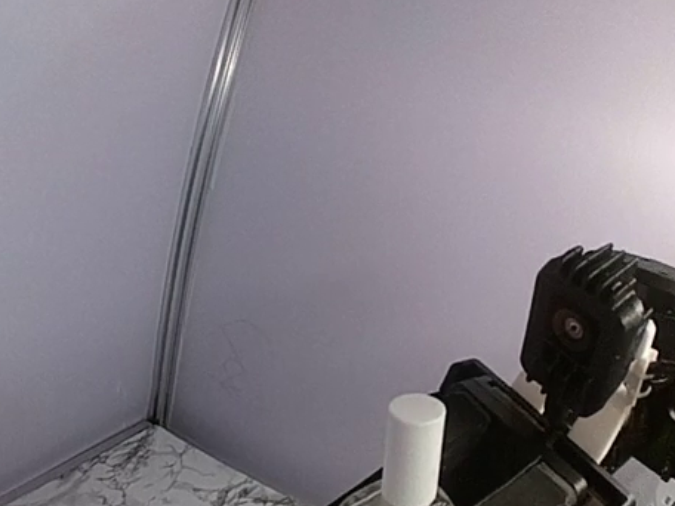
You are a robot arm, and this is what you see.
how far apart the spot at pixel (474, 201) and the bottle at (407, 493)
57.7 cm.
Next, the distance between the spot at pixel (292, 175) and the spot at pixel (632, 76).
51.8 cm.
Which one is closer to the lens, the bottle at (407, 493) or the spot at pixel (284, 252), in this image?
The bottle at (407, 493).
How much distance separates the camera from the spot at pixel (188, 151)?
79.8 cm.
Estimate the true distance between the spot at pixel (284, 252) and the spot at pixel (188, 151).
23.7 cm.
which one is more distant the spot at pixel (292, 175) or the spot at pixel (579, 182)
The spot at pixel (292, 175).
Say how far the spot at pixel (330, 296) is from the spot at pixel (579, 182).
39.6 cm.
